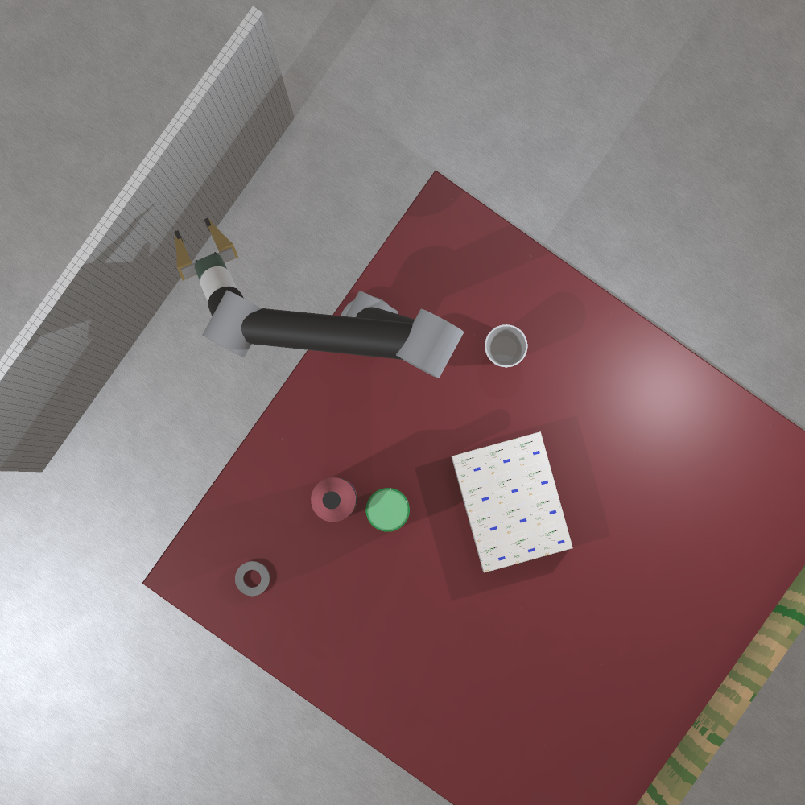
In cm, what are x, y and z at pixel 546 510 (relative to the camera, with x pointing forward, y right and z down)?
(473.8, 25.2, 19.0)

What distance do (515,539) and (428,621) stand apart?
220 mm

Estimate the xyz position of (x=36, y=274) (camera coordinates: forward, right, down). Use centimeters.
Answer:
(573.6, -77.5, -27.0)

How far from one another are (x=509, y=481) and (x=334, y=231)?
116.7cm

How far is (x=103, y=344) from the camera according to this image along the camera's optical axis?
5297 millimetres

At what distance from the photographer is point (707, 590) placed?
15.741 feet

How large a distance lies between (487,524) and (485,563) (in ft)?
0.222

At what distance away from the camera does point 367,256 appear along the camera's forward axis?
18.824 ft

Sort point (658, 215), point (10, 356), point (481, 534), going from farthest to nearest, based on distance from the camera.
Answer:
point (658, 215) → point (481, 534) → point (10, 356)

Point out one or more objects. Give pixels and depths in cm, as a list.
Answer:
- bottle [333, 499]: 450.2 cm

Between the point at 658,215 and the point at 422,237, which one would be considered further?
the point at 658,215

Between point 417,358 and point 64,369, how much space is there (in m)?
1.011

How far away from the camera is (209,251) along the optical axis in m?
5.738

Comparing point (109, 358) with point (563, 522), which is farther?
point (109, 358)

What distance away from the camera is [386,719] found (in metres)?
4.791

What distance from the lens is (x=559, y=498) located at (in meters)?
4.739

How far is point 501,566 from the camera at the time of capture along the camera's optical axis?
473.5 centimetres

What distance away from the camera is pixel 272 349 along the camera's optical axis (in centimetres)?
573.2
